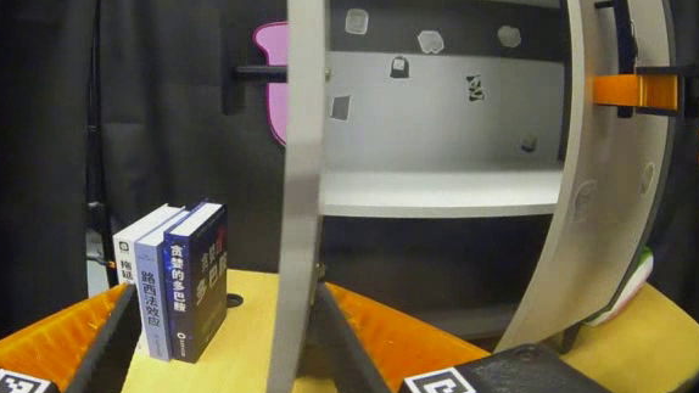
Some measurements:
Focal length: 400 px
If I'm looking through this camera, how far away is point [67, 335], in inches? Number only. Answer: 3.6
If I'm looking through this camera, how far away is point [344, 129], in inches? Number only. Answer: 26.3
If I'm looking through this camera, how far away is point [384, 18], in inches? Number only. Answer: 24.0
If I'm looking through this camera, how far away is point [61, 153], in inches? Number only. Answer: 22.2
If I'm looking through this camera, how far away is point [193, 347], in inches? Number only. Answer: 20.4
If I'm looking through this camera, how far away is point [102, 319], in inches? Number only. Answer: 4.2
